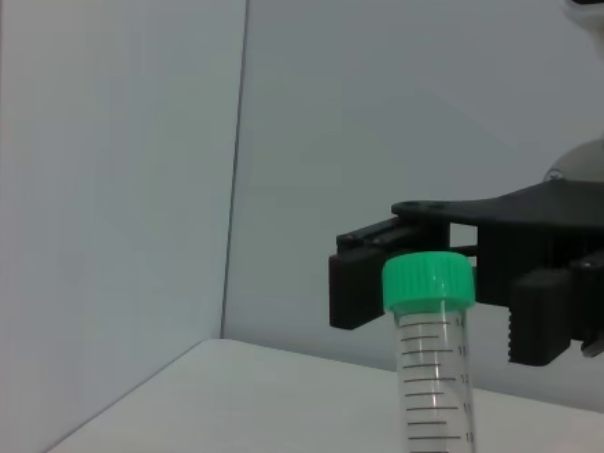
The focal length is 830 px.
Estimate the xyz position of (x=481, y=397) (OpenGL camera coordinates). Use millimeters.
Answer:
(169, -163, -811)

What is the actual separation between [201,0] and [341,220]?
0.256m

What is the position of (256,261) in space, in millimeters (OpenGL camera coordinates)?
(-48, -37, -870)

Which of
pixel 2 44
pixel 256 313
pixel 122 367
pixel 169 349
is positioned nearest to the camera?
pixel 2 44

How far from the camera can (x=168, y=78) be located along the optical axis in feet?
2.221

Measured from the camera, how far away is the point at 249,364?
817mm

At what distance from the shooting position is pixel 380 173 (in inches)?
32.21

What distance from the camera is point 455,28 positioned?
77.6 cm

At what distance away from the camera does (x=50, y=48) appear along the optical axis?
51.4 cm

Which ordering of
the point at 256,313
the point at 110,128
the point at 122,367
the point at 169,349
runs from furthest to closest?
the point at 256,313 → the point at 169,349 → the point at 122,367 → the point at 110,128

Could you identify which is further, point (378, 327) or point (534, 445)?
point (378, 327)

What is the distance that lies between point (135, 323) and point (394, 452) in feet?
0.771

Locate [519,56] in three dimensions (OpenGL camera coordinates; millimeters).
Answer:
(193, 151, -766)

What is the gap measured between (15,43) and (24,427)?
0.840 feet

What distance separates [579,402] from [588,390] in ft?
0.048

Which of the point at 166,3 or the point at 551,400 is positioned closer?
the point at 166,3

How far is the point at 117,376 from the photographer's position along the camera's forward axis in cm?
67.9

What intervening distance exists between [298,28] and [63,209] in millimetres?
350

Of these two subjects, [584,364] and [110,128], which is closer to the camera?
[110,128]

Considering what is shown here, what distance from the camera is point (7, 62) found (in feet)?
1.559

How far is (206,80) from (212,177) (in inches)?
3.91

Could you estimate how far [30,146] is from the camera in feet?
1.676

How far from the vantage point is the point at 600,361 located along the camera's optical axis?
807mm
